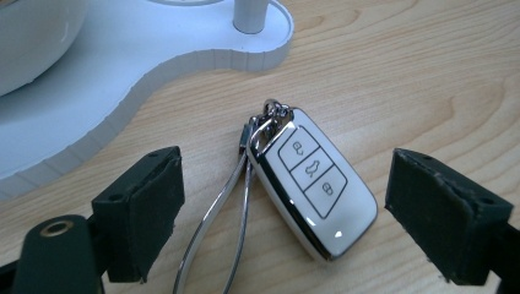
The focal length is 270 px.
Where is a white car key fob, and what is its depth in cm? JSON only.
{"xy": [320, 194], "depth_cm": 11.4}
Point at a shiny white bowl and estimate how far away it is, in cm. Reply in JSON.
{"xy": [41, 22], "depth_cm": 9.4}
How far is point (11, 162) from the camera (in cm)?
11.1
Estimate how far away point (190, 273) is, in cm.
11.3
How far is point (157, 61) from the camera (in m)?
0.146
